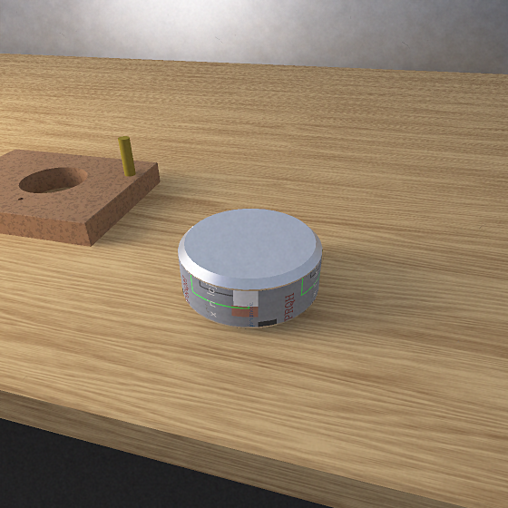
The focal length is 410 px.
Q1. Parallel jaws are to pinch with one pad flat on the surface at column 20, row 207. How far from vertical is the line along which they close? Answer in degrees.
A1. 0°.

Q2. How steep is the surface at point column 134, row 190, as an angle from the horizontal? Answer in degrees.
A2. 89°.

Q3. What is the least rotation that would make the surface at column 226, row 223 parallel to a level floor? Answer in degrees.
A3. 0°.

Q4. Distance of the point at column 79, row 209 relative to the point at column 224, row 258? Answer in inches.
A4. 5.7 inches.

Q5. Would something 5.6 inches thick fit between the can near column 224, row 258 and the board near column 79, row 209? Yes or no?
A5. No.

